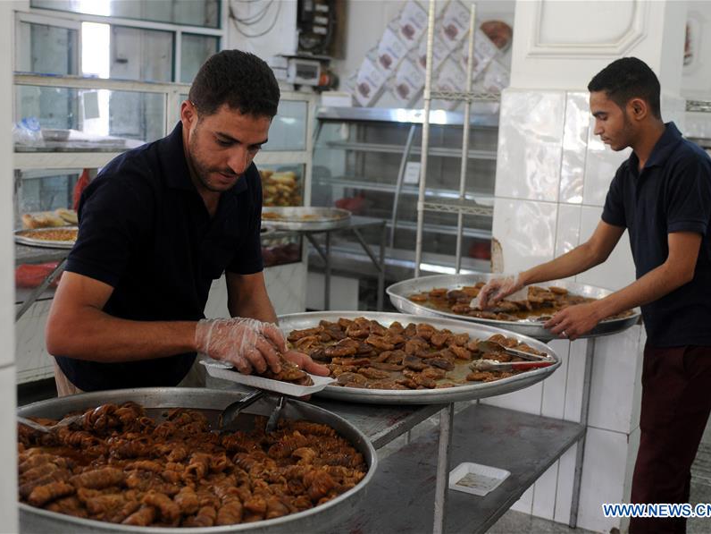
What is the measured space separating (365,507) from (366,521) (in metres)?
0.14

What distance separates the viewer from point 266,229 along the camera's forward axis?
5.70 metres

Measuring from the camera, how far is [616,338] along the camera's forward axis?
3.67 metres

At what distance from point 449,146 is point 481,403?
343cm

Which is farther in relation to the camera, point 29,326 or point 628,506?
point 29,326

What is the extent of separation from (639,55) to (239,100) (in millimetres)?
2336

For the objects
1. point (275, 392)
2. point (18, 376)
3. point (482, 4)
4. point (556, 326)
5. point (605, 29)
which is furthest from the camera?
point (482, 4)

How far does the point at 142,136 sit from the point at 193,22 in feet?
15.7

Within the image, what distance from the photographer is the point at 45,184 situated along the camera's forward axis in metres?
4.80

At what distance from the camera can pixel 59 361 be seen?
2.24m

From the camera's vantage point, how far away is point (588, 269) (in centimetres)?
354

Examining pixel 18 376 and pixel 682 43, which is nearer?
pixel 682 43

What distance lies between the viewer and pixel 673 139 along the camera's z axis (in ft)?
9.92

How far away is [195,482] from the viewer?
1.49 metres

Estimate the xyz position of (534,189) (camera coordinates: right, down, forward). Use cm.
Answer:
(83, -36, 389)

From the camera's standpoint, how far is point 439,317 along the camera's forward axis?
2.93m

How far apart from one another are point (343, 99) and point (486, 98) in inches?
147

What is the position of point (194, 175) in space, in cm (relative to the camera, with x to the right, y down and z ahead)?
(-40, -23, 208)

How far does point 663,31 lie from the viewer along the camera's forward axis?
355cm

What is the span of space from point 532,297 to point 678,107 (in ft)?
4.35

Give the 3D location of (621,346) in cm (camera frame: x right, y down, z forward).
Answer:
(115, 35, 367)

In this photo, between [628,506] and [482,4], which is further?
[482,4]

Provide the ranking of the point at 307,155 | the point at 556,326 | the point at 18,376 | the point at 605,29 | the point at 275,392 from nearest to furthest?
the point at 275,392, the point at 556,326, the point at 605,29, the point at 18,376, the point at 307,155
